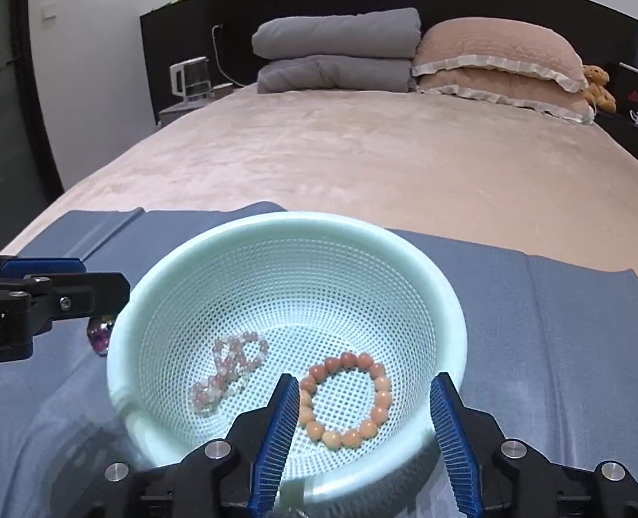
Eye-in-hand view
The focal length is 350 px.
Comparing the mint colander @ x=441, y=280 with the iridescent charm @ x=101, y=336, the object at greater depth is the iridescent charm.
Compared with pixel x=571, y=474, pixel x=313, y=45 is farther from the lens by 109.4 centimeters.
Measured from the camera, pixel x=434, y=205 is 42.7 centimeters away.
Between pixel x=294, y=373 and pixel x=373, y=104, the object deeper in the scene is pixel x=373, y=104.
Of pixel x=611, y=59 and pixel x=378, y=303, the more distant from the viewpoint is pixel x=611, y=59.
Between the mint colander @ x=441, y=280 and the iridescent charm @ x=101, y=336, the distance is 29.2 centimeters.
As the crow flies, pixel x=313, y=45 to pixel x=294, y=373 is 126.5 centimeters.
